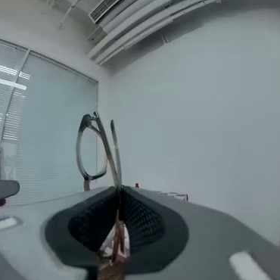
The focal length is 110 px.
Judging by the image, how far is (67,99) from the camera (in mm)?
1175

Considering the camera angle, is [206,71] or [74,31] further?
[74,31]

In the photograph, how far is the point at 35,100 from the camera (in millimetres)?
844

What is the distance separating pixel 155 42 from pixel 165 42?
0.644 ft

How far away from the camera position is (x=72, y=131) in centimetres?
120.6

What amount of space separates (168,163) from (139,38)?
5.492 ft

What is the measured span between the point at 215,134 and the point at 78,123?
149.2 centimetres

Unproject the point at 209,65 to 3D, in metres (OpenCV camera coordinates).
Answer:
(0.775, -0.774, 1.021)

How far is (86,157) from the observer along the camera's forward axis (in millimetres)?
1313

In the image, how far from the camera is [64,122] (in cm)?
111.6

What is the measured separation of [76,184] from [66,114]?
83.2 centimetres

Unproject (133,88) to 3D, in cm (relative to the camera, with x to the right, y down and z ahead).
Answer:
(-7.9, -75.1, 155.9)

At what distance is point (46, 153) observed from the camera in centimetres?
91.7

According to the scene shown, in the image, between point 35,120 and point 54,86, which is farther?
point 54,86

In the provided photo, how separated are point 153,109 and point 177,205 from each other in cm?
134.6

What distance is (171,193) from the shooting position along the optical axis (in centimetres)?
109.1

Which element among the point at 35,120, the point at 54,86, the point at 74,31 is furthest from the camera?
the point at 74,31

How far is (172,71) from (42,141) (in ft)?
5.468

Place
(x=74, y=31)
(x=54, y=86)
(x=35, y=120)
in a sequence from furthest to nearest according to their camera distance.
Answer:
(x=74, y=31) > (x=54, y=86) > (x=35, y=120)

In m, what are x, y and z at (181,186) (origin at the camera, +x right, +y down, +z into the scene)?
(0.413, 0.458, 1.093)

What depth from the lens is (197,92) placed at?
3.579ft

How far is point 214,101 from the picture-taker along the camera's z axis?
0.996 m

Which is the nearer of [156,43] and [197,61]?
[197,61]
